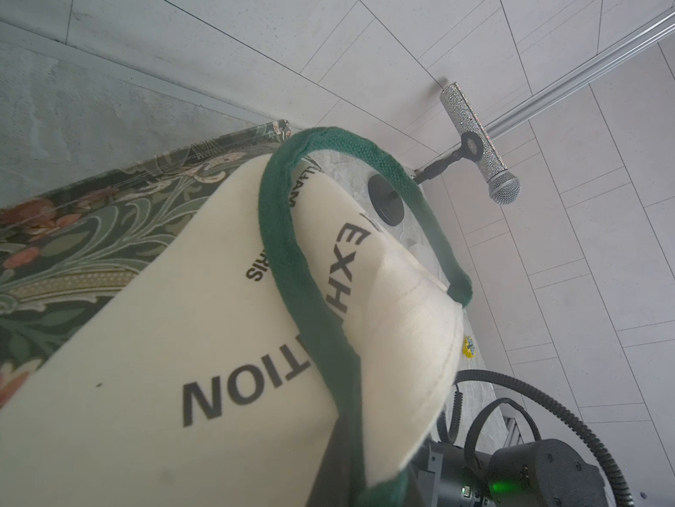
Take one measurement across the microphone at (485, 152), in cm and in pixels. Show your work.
Physical span: about 23.8 cm
Edges: (450, 84), (511, 202)
Span in pixels = sqrt((511 - 450)^2 + (202 - 84)^2) = 133 px
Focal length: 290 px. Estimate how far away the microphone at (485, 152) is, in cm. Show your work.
Depth = focal length * physical span / span in pixels = 290 * 23.8 / 133 = 51.9 cm
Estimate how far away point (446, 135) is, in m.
0.74
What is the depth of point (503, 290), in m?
0.82
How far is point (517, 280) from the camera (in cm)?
79.7
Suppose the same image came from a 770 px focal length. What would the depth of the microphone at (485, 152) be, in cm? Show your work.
Depth = focal length * physical span / span in pixels = 770 * 23.8 / 133 = 137.8 cm
